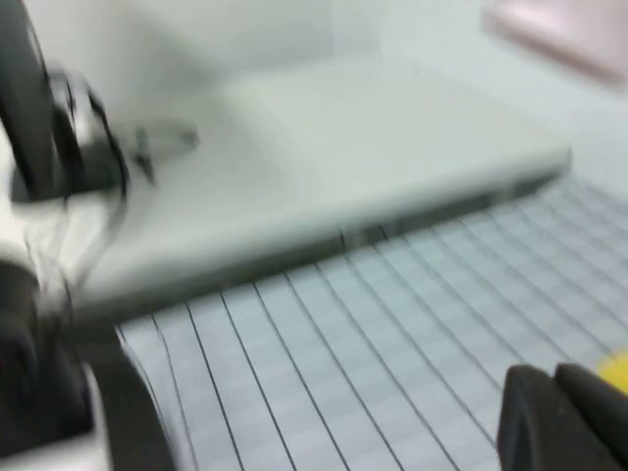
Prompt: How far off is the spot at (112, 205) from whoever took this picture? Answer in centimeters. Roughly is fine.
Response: 81 centimeters

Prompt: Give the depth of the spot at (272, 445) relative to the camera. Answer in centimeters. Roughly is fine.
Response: 50 centimeters

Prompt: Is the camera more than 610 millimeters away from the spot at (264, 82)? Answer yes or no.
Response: Yes

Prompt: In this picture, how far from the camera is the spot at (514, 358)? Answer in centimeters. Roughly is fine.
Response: 55 centimeters

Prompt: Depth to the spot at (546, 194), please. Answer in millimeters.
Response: 765 millimeters

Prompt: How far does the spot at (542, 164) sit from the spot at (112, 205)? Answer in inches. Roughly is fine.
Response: 24 inches

